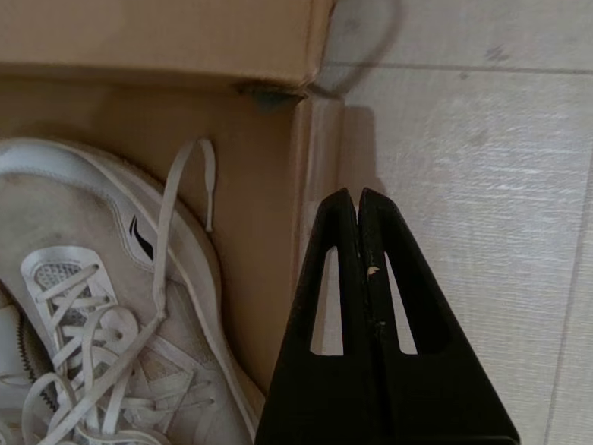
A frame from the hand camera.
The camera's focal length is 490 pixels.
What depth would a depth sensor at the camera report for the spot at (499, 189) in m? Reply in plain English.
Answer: Somewhere near 0.267 m.
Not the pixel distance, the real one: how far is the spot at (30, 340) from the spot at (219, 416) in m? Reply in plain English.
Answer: roughly 0.122 m
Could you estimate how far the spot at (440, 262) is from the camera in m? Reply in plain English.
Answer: It's 0.286 m away.
